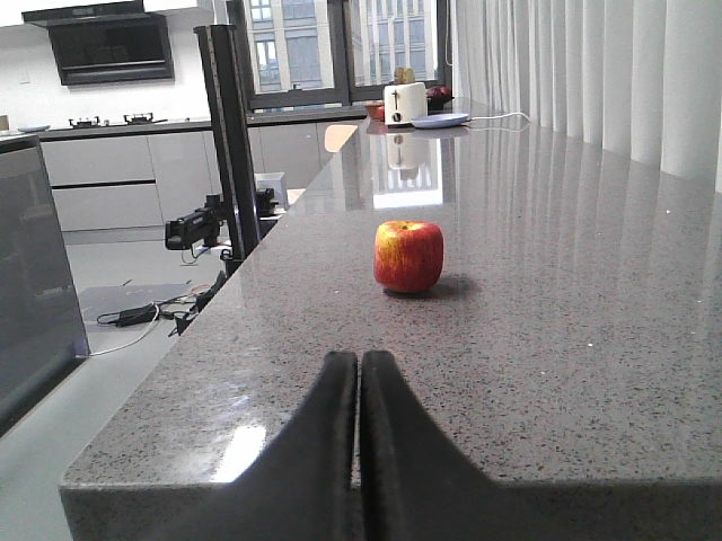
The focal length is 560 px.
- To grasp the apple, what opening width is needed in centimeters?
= 6.4
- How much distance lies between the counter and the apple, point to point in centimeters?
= 17.7
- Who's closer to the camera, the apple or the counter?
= counter
